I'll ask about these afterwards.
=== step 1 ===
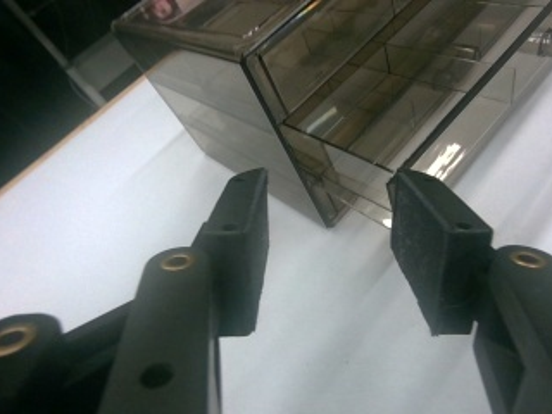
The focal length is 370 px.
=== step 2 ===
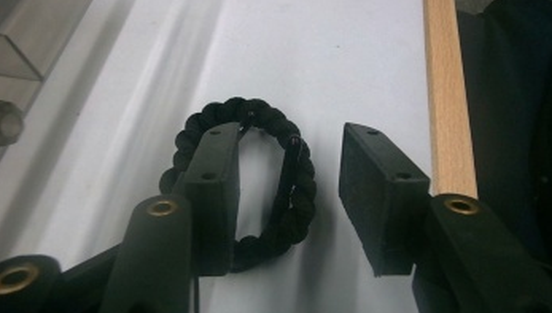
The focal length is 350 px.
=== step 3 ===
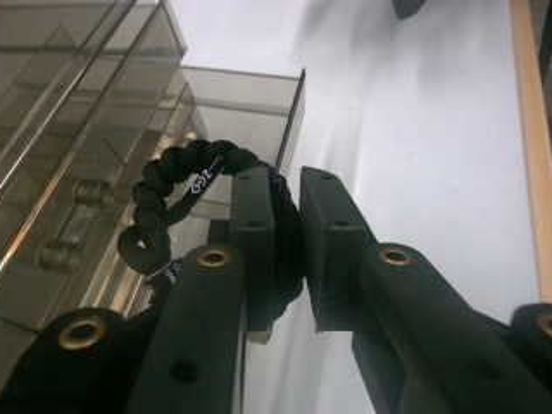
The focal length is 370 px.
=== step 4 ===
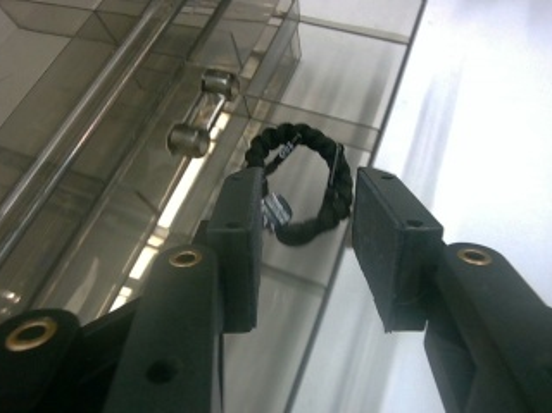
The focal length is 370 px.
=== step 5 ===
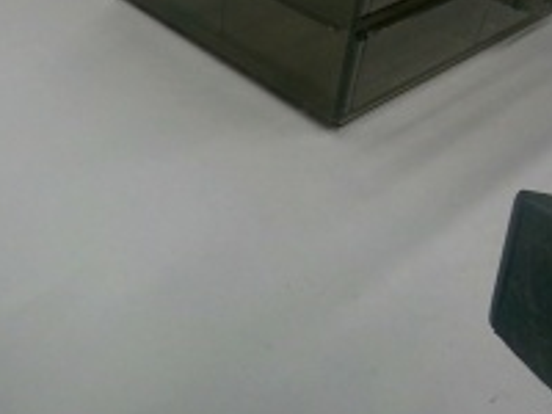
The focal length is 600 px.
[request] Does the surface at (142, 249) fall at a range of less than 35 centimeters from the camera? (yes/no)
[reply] yes
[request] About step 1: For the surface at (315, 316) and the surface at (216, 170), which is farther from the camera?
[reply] the surface at (216, 170)
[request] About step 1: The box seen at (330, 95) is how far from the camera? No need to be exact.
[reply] 16 centimeters
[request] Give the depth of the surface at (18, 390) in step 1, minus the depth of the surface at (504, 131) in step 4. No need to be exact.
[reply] -15 centimeters
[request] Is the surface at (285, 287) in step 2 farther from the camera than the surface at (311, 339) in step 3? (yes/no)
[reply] no
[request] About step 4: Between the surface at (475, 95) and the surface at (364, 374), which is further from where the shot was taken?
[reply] the surface at (475, 95)
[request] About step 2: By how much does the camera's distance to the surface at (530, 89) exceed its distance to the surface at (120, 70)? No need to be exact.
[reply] 8 centimeters
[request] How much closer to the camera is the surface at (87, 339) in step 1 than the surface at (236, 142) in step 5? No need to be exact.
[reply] 13 centimeters
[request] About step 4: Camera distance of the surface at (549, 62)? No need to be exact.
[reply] 22 centimeters
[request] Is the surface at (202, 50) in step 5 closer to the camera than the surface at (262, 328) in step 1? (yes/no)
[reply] no
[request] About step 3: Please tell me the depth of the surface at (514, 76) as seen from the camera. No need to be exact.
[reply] 25 centimeters
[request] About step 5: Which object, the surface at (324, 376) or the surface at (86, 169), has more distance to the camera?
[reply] the surface at (86, 169)
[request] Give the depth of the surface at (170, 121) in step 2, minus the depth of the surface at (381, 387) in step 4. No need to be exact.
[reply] -3 centimeters
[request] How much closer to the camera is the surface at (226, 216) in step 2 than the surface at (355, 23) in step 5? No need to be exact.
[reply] 11 centimeters
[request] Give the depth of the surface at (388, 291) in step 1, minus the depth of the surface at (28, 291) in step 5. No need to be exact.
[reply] 2 centimeters
